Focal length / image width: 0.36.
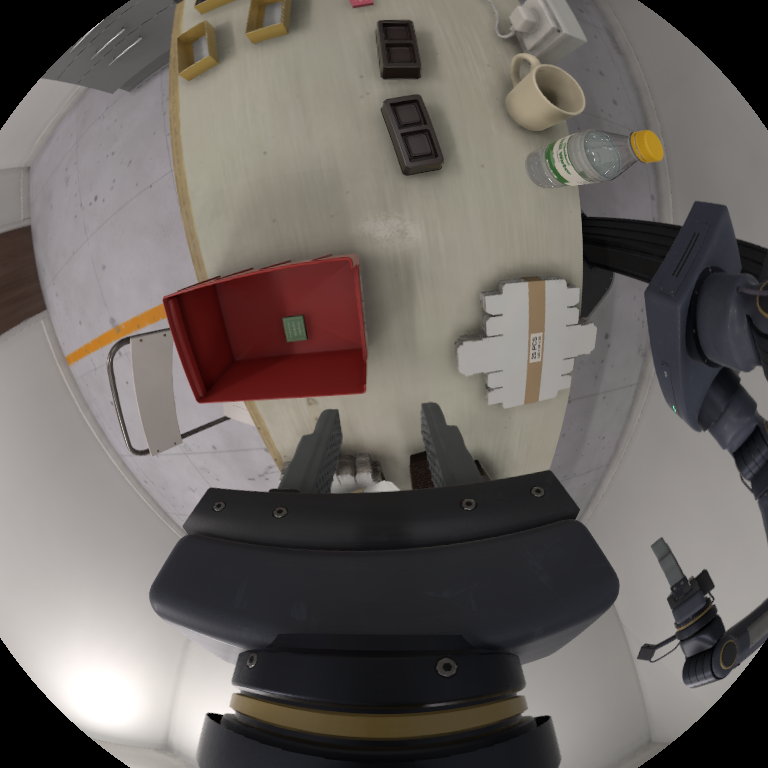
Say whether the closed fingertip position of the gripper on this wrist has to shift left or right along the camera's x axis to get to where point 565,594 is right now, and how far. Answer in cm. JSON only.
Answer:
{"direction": "right", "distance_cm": 3.7}

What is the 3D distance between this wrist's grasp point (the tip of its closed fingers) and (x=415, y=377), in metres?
0.29

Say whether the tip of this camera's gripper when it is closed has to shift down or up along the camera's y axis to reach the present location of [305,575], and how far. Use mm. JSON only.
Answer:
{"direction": "down", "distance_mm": 19}

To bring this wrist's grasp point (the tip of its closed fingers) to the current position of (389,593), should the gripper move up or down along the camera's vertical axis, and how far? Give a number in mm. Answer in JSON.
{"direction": "down", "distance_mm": 19}

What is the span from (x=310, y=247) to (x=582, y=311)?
1.04 metres

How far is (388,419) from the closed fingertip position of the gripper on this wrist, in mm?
326

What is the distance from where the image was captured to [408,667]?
2.4 centimetres

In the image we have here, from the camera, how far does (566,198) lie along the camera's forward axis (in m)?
0.29

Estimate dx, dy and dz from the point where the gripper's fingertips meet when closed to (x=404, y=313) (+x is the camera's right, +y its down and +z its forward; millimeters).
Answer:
(32, -124, 230)

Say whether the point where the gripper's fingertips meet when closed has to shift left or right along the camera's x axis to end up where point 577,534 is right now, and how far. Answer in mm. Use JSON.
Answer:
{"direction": "right", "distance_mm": 47}

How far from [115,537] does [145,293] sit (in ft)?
6.96

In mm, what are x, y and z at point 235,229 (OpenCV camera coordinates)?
(-215, -224, 318)

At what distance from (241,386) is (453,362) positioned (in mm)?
319

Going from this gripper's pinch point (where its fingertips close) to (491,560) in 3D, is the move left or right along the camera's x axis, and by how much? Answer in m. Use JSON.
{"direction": "right", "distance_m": 0.025}

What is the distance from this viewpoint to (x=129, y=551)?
4.602ft

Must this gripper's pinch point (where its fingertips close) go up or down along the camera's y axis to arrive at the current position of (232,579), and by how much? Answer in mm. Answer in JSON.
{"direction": "down", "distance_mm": 21}

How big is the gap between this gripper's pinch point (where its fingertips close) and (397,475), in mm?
433

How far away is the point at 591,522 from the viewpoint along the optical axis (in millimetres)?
1947

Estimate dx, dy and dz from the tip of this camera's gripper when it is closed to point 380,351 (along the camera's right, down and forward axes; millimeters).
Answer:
(-3, -71, 259)

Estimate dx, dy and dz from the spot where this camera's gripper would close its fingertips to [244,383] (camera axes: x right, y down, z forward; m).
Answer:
(-0.190, -0.022, 0.187)
